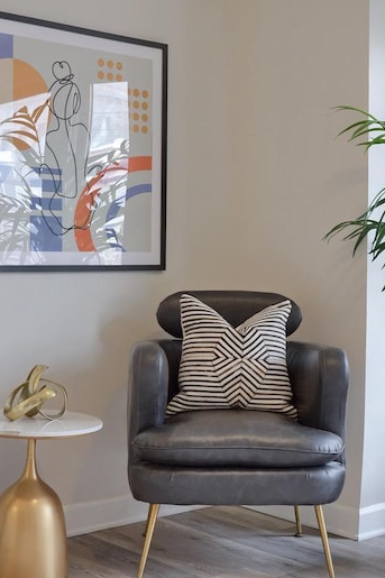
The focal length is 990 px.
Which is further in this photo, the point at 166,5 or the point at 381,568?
the point at 166,5

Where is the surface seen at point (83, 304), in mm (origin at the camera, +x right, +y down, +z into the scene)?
(-421, 61, 3869)

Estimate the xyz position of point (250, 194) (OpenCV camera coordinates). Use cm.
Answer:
(25, -41, 429)

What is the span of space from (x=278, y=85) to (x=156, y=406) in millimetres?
1548

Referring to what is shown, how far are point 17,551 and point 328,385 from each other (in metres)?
1.16

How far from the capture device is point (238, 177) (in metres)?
4.36

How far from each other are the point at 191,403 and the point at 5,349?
2.33ft

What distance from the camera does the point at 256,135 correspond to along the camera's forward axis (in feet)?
14.0

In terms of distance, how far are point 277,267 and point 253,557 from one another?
1.24 m

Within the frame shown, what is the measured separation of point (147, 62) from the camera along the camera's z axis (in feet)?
13.2

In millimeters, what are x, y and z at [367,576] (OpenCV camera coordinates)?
(593, 973, 3320)

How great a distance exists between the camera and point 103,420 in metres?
3.94

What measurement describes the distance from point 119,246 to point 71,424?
925 millimetres

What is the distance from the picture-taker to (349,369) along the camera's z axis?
362cm

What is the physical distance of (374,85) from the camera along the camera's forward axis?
149 inches

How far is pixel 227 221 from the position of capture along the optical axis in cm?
438

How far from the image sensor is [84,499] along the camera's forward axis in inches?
152

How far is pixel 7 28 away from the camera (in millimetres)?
3581

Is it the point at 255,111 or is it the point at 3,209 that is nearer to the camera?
the point at 3,209

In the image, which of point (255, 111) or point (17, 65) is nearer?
point (17, 65)

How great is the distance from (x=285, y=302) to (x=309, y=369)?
33 cm
